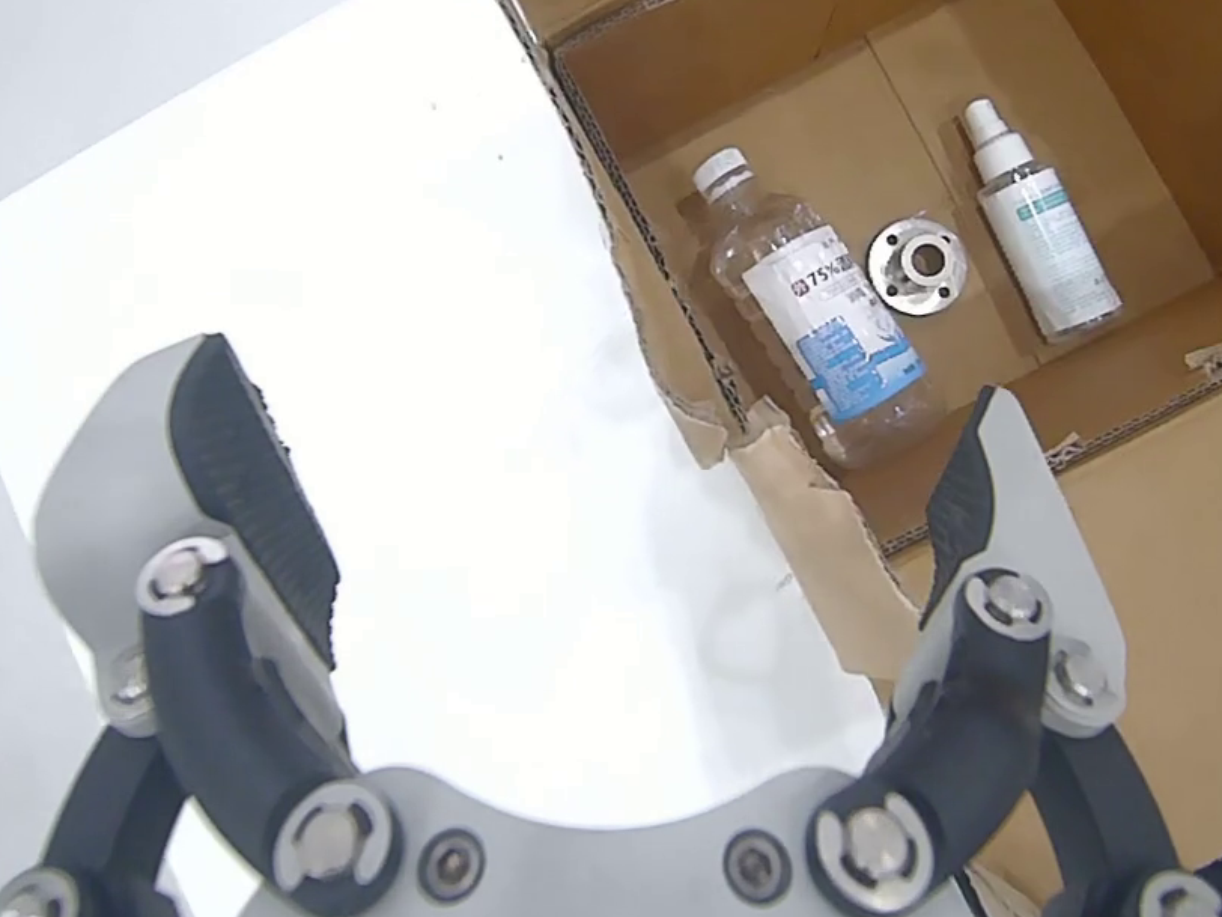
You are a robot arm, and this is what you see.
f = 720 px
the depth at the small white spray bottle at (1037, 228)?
approximately 37.9 centimeters

